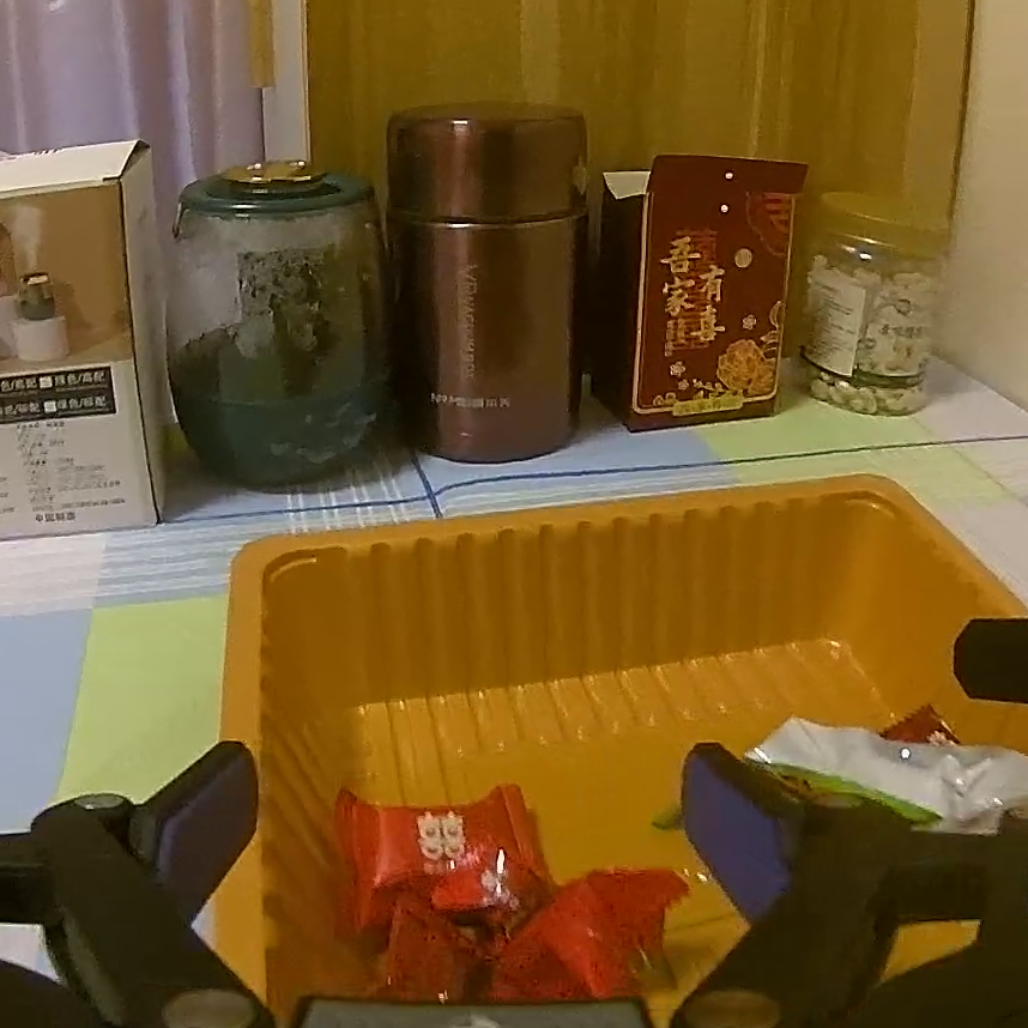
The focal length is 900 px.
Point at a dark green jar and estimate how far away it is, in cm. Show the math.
Pixel: (279, 374)
Edges: (169, 328), (382, 321)
Span in the image = √((382 - 169)² + (328 - 321)²) = 213 px
Actual span ≈ 11.1 cm
Depth = focal length · actual span / span in the image = 900 · 11.1 / 213 = 46.9 cm
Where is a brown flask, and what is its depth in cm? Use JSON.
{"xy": [485, 185], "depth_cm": 44.0}
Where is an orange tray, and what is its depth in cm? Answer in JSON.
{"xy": [558, 654], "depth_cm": 34.6}
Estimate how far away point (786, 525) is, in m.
0.35
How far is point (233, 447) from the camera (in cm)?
46.1
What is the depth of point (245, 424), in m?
0.45
